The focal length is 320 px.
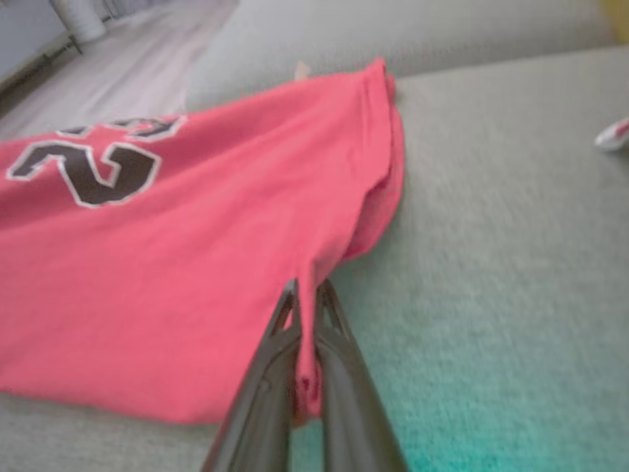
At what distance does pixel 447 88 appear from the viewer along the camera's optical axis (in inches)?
9.21

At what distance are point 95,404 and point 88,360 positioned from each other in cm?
1.6

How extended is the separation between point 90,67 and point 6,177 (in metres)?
2.527

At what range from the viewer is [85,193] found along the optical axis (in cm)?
17.6

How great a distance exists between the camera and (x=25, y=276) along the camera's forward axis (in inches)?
5.59

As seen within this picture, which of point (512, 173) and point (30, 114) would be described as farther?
point (30, 114)

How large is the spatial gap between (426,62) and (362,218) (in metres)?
0.340

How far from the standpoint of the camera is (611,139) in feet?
0.501

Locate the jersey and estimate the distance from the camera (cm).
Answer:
[114, 248], 15.2 cm

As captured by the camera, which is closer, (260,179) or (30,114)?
(260,179)

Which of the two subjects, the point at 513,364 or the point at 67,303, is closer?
the point at 513,364

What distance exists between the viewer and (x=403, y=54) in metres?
0.398

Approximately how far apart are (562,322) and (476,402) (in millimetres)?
41

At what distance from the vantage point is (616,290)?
109 mm

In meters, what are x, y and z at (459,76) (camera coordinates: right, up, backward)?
(0.106, 0.116, -0.248)

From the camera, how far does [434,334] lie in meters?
0.110

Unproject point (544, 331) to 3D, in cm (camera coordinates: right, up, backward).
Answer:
(7.5, -3.1, -10.4)

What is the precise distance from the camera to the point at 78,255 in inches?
5.90
